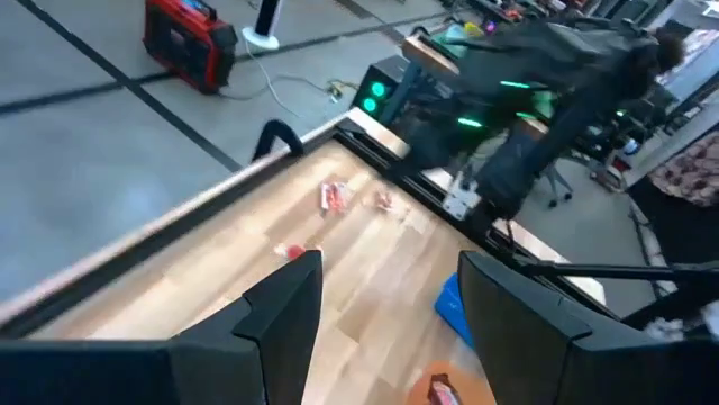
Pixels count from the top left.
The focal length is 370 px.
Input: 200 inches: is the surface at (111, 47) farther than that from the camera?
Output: no
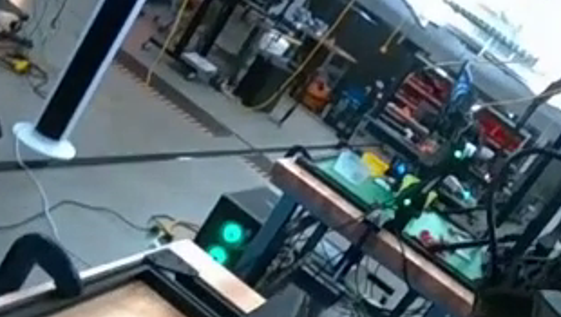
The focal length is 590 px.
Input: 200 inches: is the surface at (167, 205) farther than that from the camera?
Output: no
